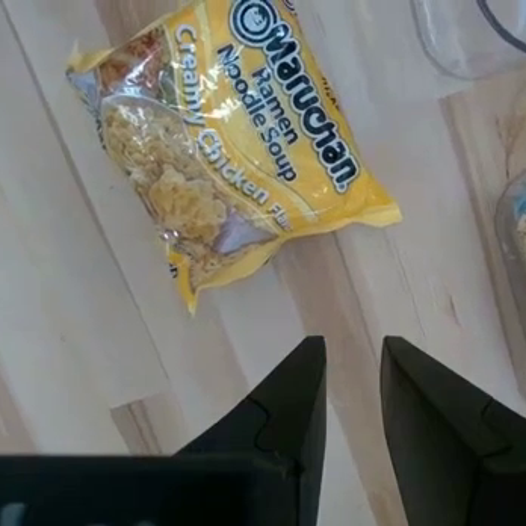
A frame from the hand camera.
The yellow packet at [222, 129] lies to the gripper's left.
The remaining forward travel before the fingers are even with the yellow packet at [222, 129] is 6 inches.
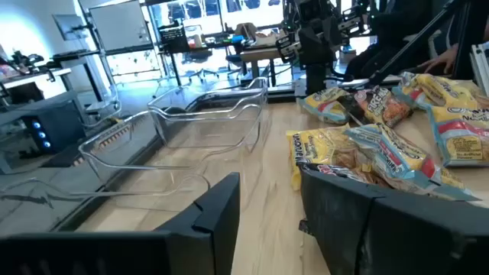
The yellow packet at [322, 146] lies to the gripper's right.
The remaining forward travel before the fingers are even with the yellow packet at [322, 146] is 11 inches.
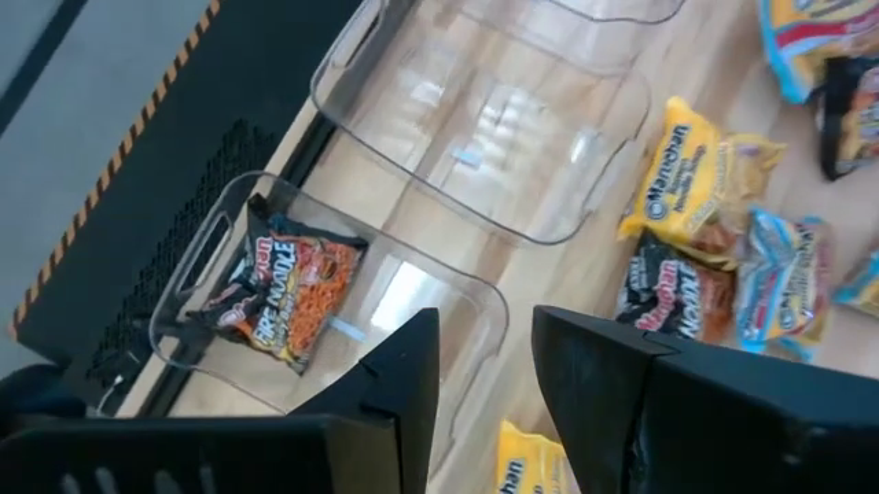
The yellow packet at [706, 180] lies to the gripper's right.
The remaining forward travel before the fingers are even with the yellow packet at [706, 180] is 13 inches.
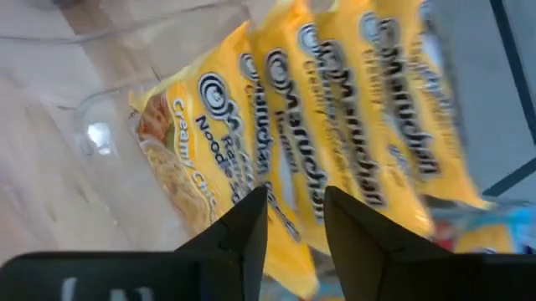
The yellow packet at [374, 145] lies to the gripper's right.
